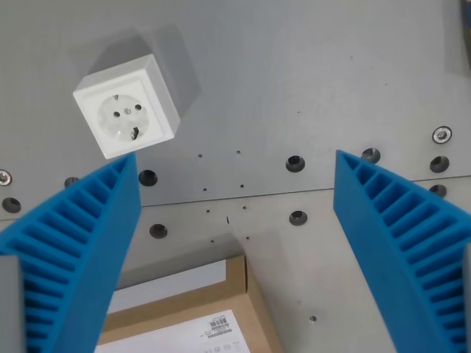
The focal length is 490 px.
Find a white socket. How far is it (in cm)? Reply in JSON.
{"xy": [123, 100], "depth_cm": 39.7}
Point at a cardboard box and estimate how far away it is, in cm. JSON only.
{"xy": [208, 308], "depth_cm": 45.8}
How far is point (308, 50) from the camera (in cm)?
41.7
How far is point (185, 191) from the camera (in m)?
0.477
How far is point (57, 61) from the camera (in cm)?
42.0
